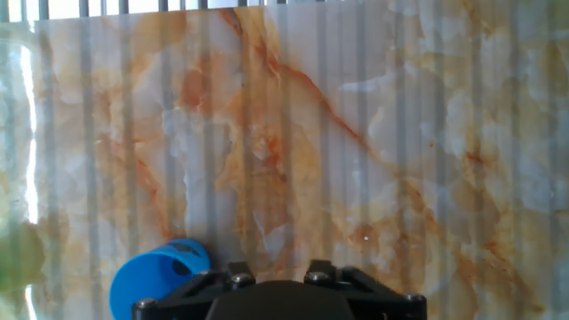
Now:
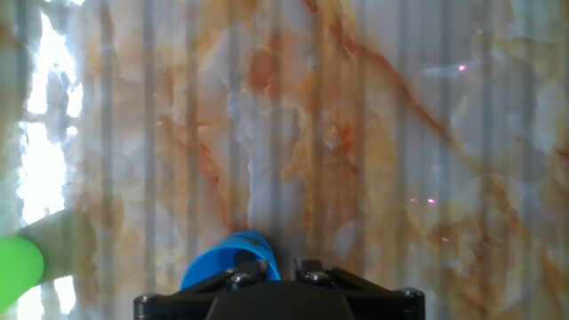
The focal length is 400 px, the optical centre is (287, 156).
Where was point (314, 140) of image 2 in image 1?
[244, 152]
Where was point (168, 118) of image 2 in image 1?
[106, 136]
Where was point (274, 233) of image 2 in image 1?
[210, 240]
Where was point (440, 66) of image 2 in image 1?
[357, 81]
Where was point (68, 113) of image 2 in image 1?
[13, 135]
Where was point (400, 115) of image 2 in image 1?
[322, 126]
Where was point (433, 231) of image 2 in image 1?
[356, 231]
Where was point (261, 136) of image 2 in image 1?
[195, 150]
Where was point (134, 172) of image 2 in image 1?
[77, 187]
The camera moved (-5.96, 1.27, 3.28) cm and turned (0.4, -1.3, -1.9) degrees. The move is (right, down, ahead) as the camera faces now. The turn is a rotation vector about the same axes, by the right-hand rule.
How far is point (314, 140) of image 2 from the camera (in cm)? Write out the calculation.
Match in image 1: (244, 152)
Lens distortion: small
With the camera's turn undone = (244, 152) rotated by (-0.4, 1.3, 1.9) degrees = (253, 154)
Shift in x = 253 - 314 = -61 px
Pixels from centre = 253 - 287 = -34 px
Depth = (focal length * move right - pixels from centre * move ahead) / shift = (400 * (-5.96) - (-34) * 3.28) / (-61) = (-2384 - (-111.52)) / (-61) = -2272.48 / (-61) = 37.3 cm
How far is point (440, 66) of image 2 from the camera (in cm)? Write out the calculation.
Match in image 1: (357, 81)
Lens distortion: small
With the camera's turn undone = (357, 81) rotated by (-0.4, 1.3, 1.9) degrees = (369, 86)
Shift in x = 369 - 440 = -71 px
Pixels from centre = 369 - 287 = 82 px
Depth = (focal length * move right - pixels from centre * move ahead) / shift = (400 * (-5.96) - 82 * 3.28) / (-71) = (-2384 - 268.96) / (-71) = -2652.96 / (-71) = 37.4 cm
